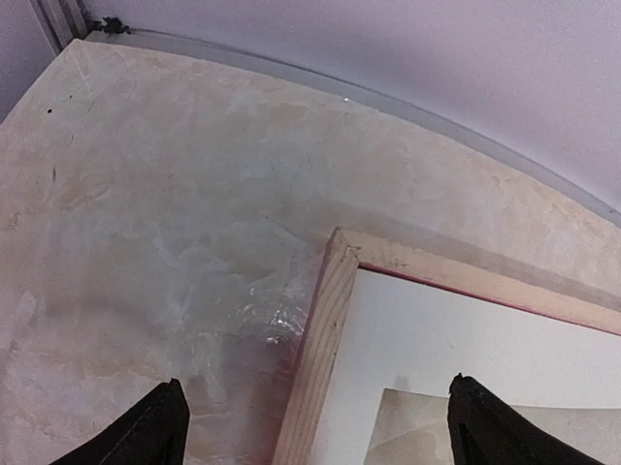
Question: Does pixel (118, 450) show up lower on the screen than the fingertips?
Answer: yes

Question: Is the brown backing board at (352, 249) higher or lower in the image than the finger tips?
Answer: higher

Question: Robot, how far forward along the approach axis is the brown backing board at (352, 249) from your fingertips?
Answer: approx. 7.0 cm

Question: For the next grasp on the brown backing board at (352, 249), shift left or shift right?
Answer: right

